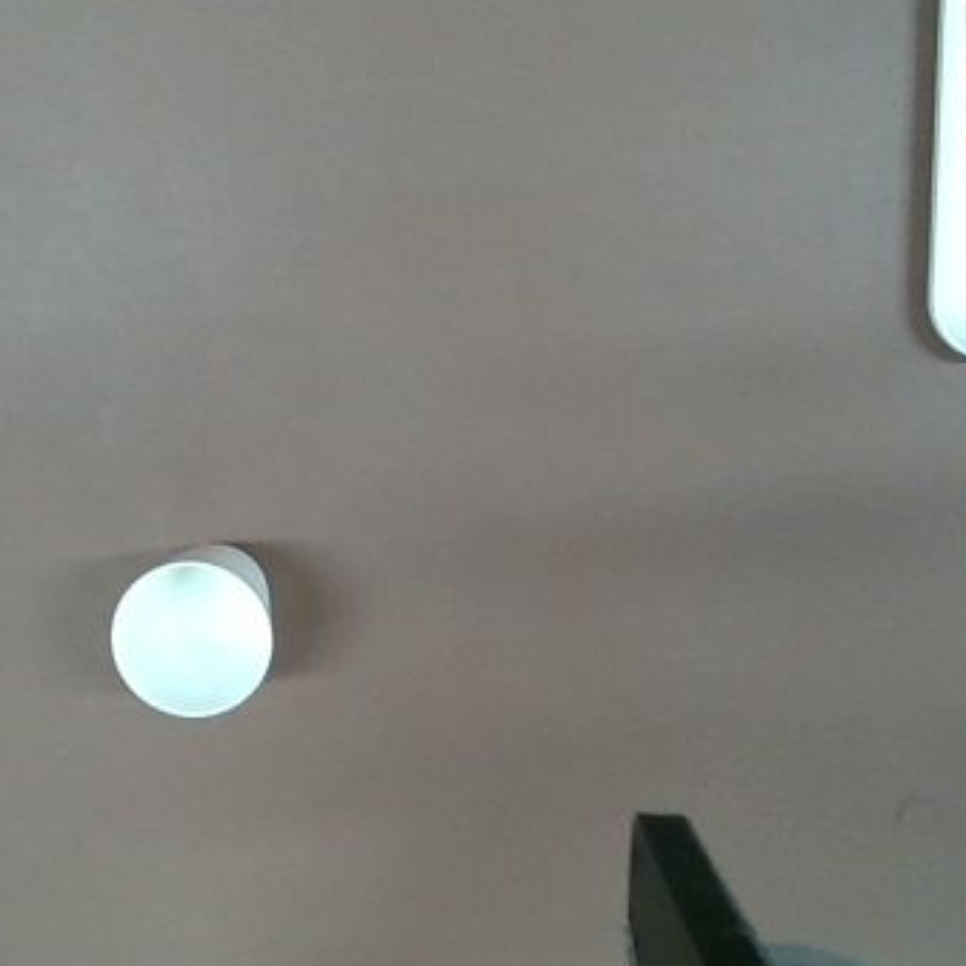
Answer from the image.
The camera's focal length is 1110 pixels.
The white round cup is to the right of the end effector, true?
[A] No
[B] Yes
A
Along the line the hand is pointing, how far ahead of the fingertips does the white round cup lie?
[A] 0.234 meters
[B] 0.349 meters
B
